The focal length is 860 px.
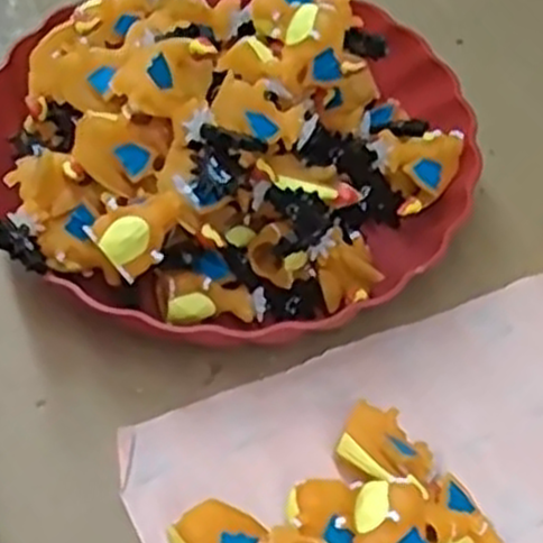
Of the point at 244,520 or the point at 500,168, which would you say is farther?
the point at 500,168

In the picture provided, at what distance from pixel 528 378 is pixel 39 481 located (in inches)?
9.08

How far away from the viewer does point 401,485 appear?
1.047ft

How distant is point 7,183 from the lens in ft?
1.31

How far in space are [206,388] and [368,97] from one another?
179mm

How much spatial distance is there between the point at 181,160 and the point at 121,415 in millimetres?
116

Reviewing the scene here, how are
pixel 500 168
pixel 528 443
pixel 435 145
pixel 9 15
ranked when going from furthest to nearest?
pixel 9 15 > pixel 500 168 > pixel 435 145 > pixel 528 443

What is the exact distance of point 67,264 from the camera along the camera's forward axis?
392mm

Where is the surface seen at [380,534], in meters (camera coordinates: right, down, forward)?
(0.040, 0.097, 0.311)

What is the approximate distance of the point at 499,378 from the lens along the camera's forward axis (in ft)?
1.34

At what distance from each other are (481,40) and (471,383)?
0.25 metres

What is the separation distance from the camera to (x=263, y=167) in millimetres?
377

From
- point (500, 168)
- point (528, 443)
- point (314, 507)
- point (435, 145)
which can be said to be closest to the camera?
point (314, 507)

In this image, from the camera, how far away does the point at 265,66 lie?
411 mm

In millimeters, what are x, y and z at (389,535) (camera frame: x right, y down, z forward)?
(43, 97, 311)

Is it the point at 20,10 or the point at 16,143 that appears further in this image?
the point at 20,10

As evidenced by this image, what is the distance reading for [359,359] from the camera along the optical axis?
0.41m

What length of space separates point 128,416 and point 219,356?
0.05 metres

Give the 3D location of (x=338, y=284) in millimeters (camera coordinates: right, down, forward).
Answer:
(31, 6, 404)

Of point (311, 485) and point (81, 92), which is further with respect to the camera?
point (81, 92)

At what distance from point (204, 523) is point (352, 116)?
0.733ft

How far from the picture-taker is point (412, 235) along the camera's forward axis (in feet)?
1.49

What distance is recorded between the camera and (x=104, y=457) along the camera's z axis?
0.37m
